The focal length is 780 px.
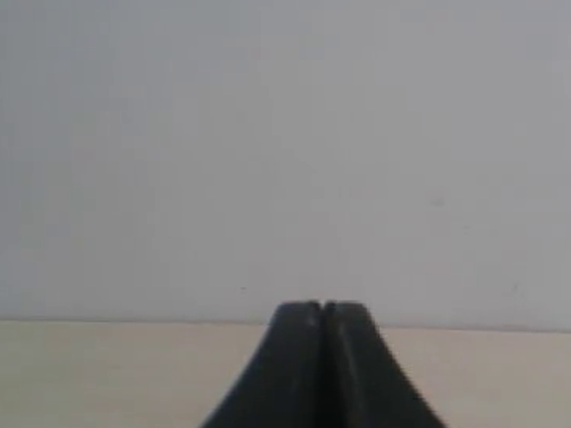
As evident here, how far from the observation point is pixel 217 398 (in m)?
0.625

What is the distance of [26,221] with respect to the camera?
2.320 feet

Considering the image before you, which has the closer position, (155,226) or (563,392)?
(563,392)

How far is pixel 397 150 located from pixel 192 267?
0.216 metres

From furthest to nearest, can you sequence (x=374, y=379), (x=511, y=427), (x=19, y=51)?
(x=19, y=51) > (x=511, y=427) > (x=374, y=379)

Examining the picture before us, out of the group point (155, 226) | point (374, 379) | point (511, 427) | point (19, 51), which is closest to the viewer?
point (374, 379)

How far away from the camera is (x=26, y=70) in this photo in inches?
25.77

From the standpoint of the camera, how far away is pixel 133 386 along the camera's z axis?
2.097 ft

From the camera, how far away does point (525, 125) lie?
669 mm

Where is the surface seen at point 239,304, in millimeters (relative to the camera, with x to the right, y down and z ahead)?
(-42, 83, 737)

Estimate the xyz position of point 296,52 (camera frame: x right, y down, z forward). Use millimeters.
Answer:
(9, -136, 646)

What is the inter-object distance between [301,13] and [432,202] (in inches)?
8.15

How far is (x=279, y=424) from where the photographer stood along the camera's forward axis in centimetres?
8.3

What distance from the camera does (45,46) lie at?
0.647 meters

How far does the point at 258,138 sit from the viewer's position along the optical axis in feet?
2.215

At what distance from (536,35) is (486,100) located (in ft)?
0.223

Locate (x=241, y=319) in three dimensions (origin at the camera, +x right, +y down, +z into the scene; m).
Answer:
(-0.041, 0.099, 0.743)

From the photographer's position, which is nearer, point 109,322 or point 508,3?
point 508,3

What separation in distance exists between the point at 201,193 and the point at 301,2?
0.624 ft

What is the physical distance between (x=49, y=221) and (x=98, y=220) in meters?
0.043

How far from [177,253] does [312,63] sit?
213mm

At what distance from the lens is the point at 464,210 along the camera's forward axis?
700mm
